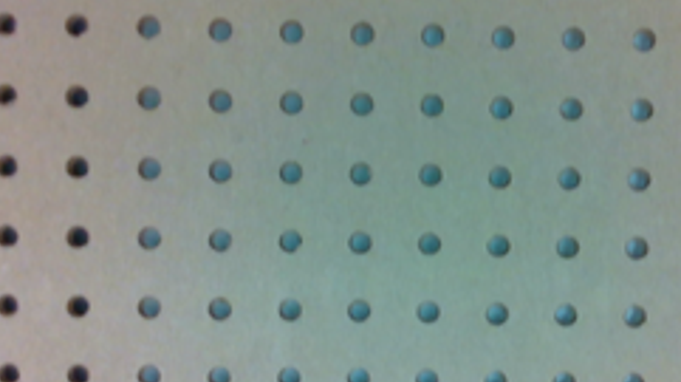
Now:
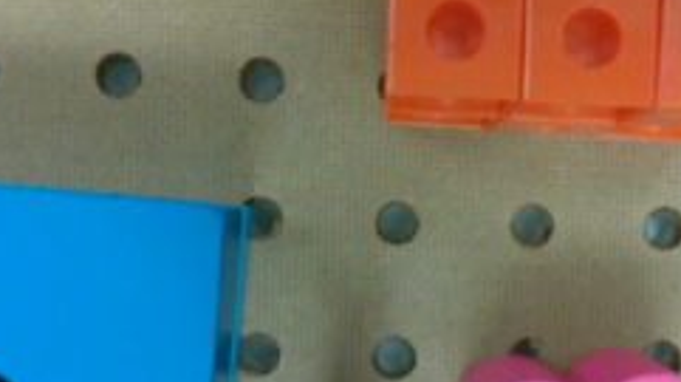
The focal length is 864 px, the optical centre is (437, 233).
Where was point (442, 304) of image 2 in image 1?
out of view
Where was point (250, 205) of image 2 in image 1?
out of view
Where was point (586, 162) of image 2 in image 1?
out of view
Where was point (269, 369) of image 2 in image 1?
out of view
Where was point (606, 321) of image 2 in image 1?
out of view
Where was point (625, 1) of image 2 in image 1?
out of view
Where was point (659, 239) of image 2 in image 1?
out of view
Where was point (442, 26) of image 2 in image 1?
out of view
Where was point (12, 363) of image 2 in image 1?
out of view
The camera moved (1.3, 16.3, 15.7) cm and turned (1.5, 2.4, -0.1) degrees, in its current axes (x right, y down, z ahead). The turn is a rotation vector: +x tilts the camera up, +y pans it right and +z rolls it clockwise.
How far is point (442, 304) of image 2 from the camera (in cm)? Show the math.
Match in image 1: out of view, so can't triangulate
Depth by eye ≈ 15.9 cm
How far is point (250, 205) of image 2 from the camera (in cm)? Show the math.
Match in image 1: out of view, so can't triangulate
Depth by eye ≈ 15.7 cm
